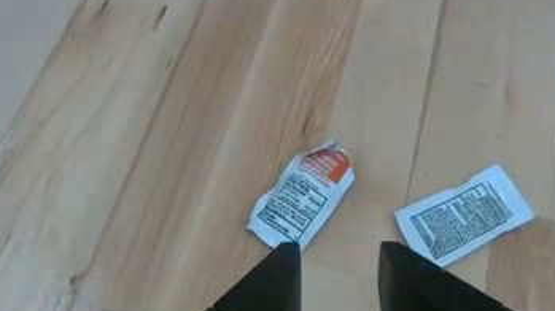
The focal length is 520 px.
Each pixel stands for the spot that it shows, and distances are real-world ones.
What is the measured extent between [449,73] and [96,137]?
0.178 metres

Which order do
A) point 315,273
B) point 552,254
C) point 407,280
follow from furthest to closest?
1. point 552,254
2. point 315,273
3. point 407,280

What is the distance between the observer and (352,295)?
21.2 centimetres

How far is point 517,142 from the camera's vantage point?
0.259 m

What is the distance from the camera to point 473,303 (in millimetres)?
74

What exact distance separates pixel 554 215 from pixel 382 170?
88 mm

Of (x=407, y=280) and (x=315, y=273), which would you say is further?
(x=315, y=273)

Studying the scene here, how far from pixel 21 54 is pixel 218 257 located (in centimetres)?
12.9

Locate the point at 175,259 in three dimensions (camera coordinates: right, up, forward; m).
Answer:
(-0.041, -0.042, 0.208)

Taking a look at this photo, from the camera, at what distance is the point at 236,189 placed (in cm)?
22.5

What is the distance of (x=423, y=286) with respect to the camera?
81mm

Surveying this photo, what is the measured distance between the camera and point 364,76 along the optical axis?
0.261 metres

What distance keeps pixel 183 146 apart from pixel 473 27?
0.176 m

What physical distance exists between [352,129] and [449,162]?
1.97 inches

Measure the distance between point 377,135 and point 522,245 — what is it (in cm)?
8.5

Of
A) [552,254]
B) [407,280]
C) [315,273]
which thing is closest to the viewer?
[407,280]

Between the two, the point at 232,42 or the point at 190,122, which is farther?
the point at 232,42

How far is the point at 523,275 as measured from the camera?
0.746 feet

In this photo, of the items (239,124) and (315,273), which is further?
(239,124)

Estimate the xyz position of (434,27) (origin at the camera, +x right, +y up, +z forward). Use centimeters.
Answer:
(8.7, 7.0, 28.3)

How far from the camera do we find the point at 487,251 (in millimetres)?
230

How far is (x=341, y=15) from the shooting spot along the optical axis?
0.905 ft

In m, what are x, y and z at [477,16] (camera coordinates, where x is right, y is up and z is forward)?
(0.114, 0.079, 0.292)
